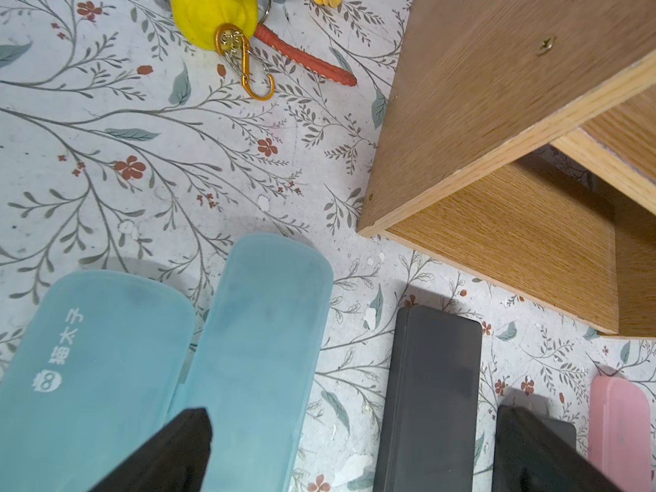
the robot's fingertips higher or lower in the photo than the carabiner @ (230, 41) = Lower
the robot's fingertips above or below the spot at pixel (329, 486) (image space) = Above
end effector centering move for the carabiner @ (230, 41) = Left by 0.090 m, then up by 0.104 m
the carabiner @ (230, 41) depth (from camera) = 0.218 m
